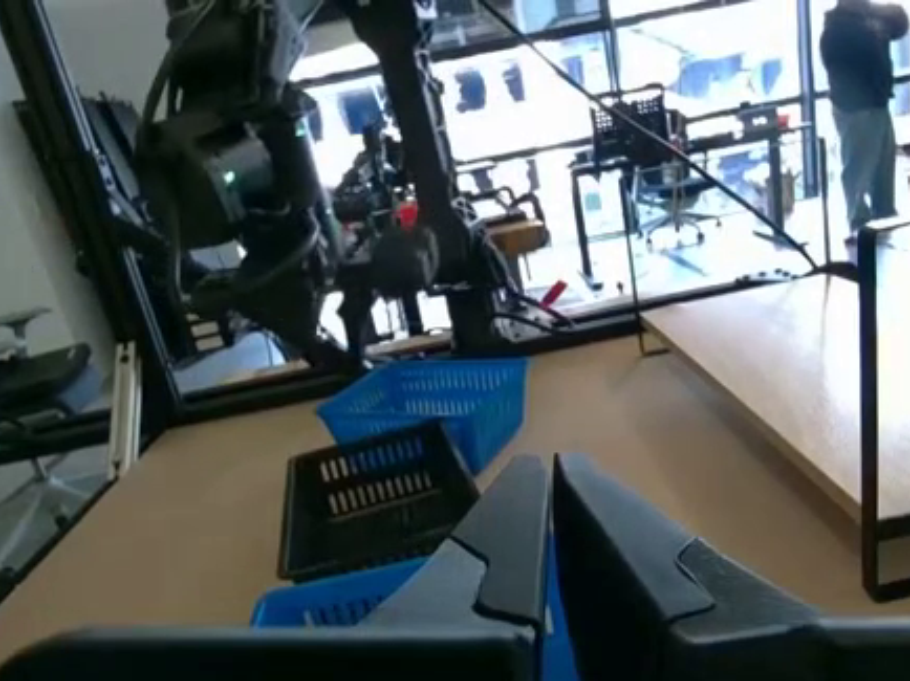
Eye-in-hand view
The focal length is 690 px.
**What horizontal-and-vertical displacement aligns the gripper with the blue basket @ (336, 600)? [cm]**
9.1 cm left, 15.5 cm down.

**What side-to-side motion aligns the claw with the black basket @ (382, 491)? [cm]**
10.2 cm left.

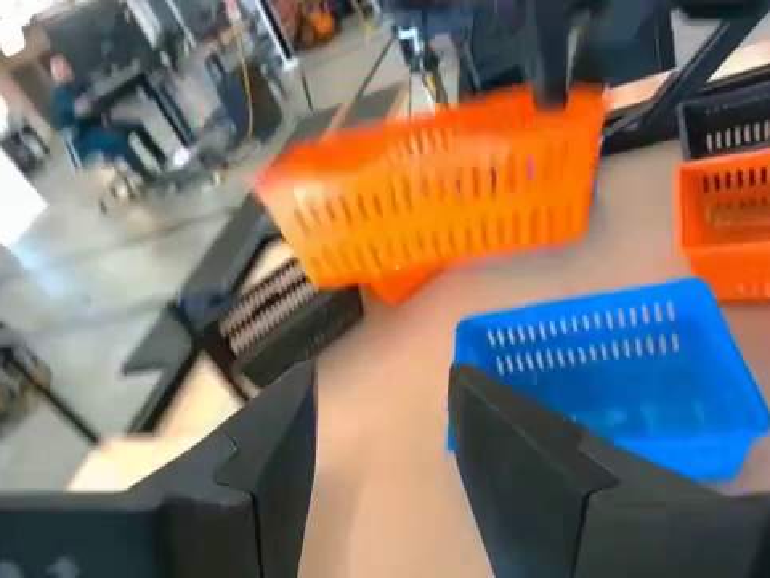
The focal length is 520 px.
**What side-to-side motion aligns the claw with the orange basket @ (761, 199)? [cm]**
31.0 cm right.

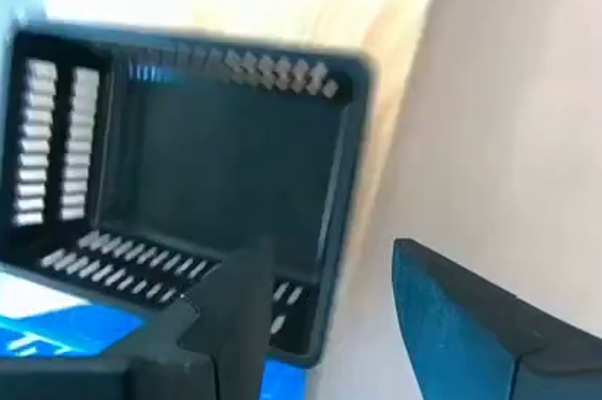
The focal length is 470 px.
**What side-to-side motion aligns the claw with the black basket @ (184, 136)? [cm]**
7.3 cm left.

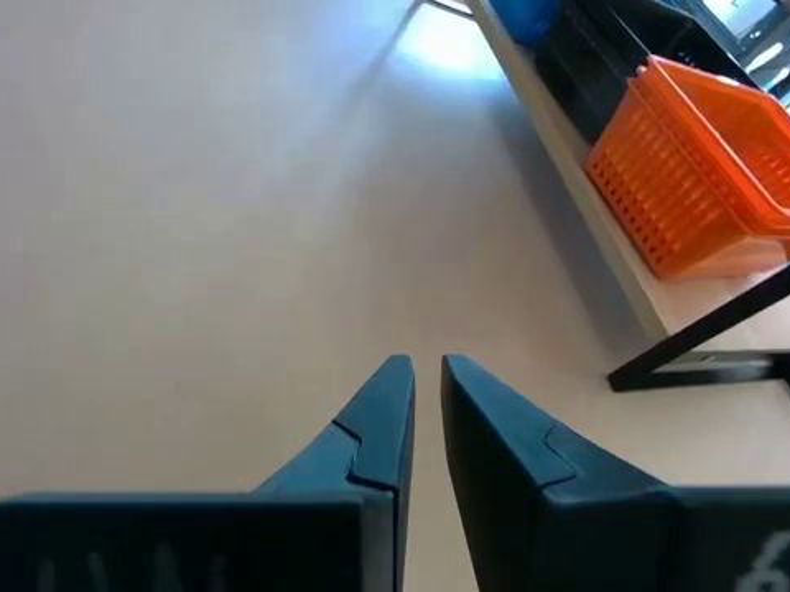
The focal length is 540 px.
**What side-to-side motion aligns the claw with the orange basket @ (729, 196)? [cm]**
14.7 cm right.

